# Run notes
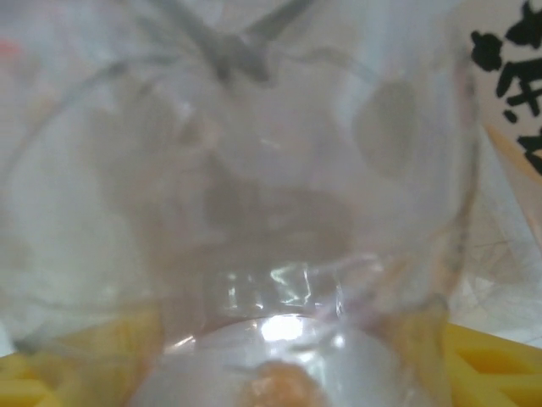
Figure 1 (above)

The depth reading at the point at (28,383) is 5.9 centimeters.
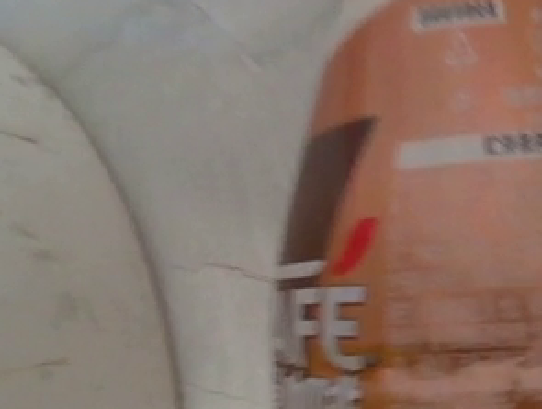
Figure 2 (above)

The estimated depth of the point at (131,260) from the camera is 16.3 centimeters.
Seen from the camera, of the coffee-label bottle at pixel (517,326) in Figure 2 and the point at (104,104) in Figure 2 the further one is the point at (104,104) in Figure 2.
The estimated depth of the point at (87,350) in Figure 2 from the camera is 14.5 centimeters.
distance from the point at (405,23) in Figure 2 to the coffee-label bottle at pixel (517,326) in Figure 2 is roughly 4.0 centimeters
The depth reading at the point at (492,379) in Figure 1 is 5.7 centimeters.
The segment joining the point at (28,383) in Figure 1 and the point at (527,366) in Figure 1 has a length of 9.1 centimeters.
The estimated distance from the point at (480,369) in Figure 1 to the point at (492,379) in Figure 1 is 1.5 centimeters.
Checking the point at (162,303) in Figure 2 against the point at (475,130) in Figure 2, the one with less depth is the point at (475,130) in Figure 2.
